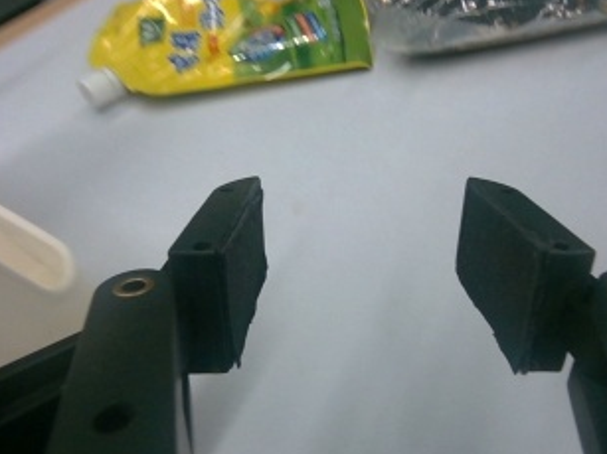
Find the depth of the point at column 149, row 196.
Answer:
24.5 centimetres or so.
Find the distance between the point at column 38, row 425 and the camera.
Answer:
Its depth is about 6.9 centimetres.
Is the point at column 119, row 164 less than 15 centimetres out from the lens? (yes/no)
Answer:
No
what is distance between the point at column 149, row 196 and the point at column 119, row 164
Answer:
Around 3.9 centimetres.
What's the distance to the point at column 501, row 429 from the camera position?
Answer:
About 14.3 centimetres.
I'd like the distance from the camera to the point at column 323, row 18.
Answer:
It's about 29.8 centimetres away.
